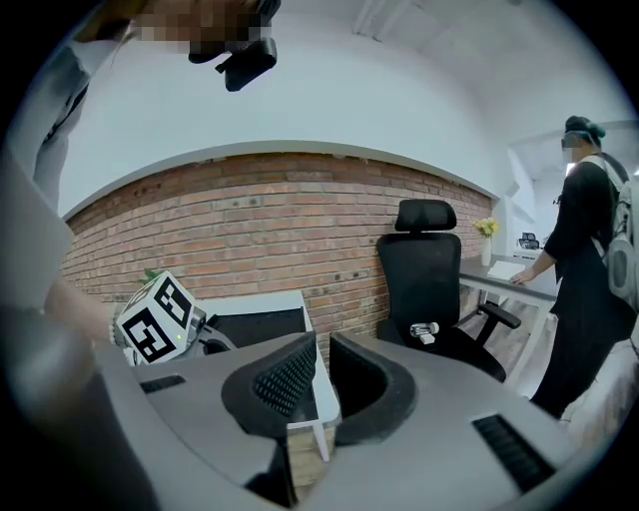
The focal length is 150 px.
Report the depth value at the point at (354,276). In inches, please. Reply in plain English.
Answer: 32.4 inches.
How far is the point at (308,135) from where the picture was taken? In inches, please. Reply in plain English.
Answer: It's about 22.3 inches away.
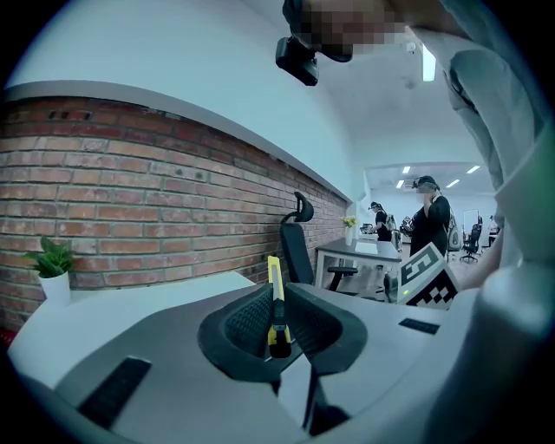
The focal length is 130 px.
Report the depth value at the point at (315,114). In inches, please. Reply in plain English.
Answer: 41.3 inches.
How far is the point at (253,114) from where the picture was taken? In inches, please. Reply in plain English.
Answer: It's about 21.0 inches away.
